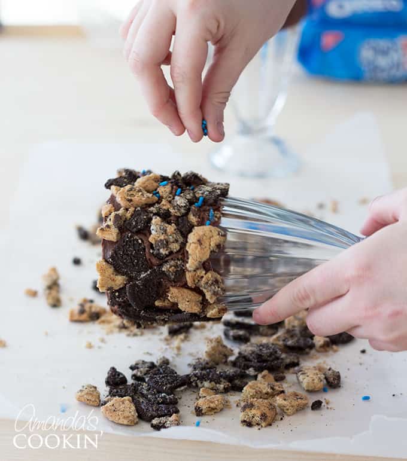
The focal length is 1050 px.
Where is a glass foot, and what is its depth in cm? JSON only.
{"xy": [255, 157], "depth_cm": 89.5}
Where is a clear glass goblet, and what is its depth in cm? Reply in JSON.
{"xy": [261, 113], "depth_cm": 90.4}
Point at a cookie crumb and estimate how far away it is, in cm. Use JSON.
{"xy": [203, 244], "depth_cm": 56.5}
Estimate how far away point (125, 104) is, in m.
1.048
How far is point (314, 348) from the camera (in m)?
0.638
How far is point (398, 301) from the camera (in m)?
0.534
